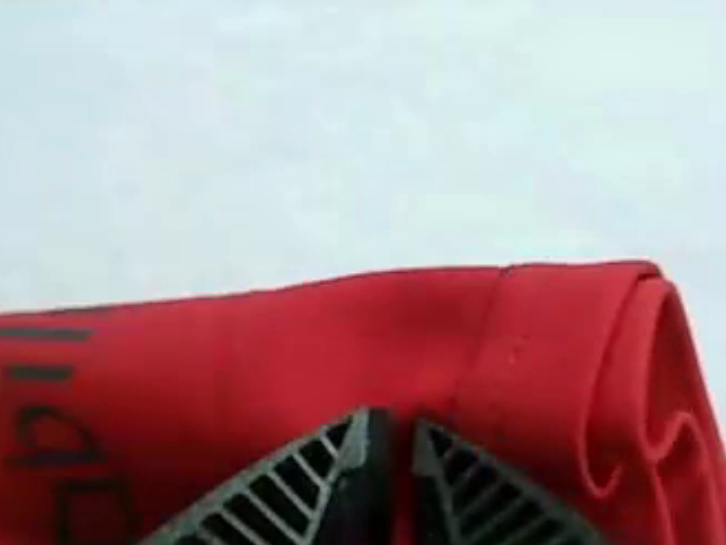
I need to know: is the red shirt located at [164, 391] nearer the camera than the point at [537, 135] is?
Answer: Yes.
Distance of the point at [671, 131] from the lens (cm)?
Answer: Around 31 centimeters.
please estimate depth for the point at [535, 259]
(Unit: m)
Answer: Around 0.27 meters.
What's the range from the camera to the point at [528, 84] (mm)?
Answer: Around 306 millimeters.
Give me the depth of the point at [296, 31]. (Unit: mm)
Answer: Around 302 millimeters.
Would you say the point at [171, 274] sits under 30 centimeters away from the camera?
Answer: Yes.
